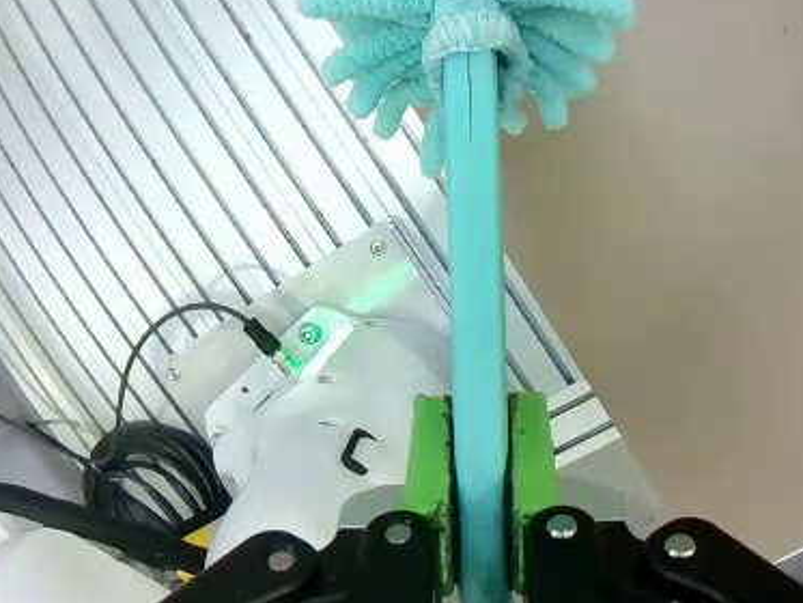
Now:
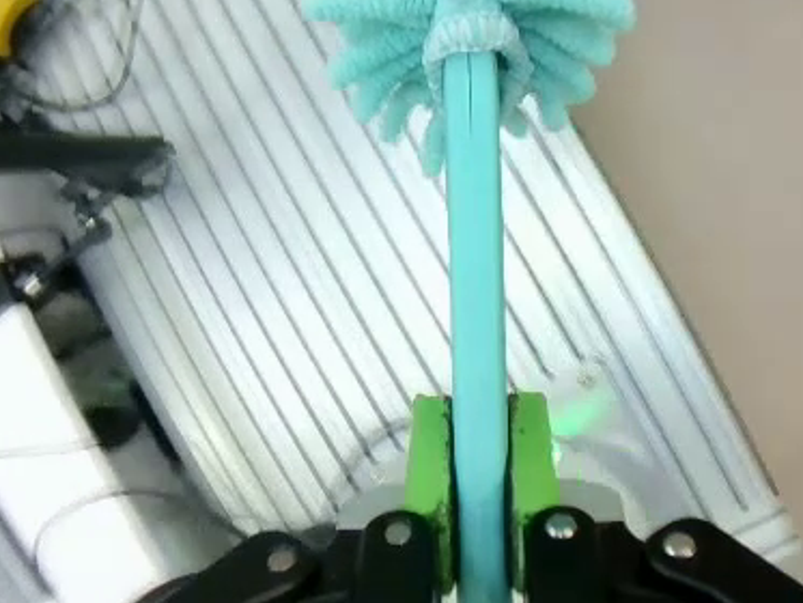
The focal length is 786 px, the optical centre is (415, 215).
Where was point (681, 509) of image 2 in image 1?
hidden
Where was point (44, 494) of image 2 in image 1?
out of view
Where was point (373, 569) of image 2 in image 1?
on the gripper
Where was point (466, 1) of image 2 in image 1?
moved
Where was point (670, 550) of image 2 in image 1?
on the gripper
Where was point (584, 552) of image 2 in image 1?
on the gripper
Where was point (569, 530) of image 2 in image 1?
on the gripper
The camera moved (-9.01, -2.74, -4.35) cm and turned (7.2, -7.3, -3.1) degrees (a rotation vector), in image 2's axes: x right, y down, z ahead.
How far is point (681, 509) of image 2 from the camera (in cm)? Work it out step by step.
Same point in image 1: hidden, so can't triangulate
Estimated depth ≈ 46.7 cm
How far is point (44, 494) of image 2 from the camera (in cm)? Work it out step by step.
Same point in image 1: out of view, so can't triangulate
Estimated depth ≈ 64.7 cm
